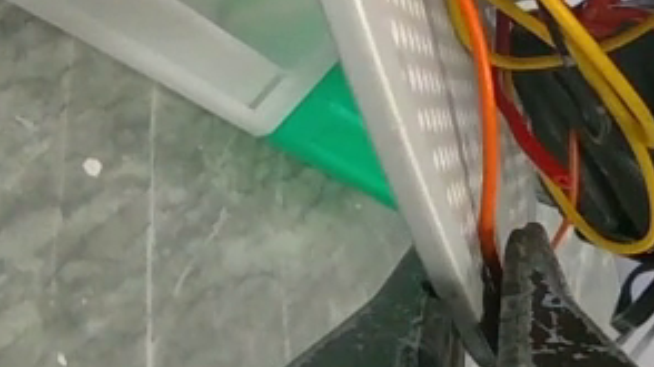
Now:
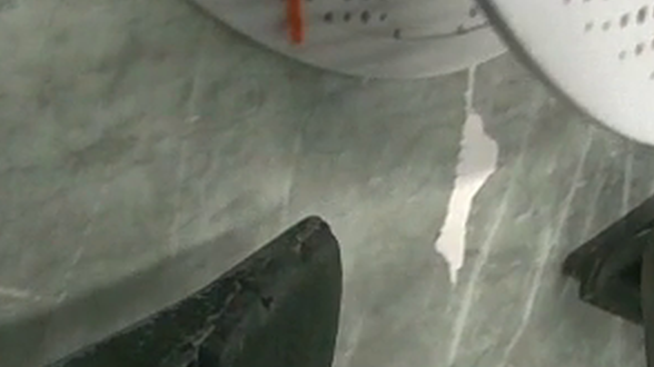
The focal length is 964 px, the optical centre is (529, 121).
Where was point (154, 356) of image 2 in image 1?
on the gripper
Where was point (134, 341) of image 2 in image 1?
on the gripper
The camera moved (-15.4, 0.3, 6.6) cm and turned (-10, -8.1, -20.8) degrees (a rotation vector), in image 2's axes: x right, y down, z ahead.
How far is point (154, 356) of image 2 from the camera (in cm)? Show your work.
In image 1: it moves with the camera, so can't triangulate
Depth by eye ~ 8.9 cm
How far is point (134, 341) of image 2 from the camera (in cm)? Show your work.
In image 1: it moves with the camera, so can't triangulate
Depth by eye ~ 9.4 cm
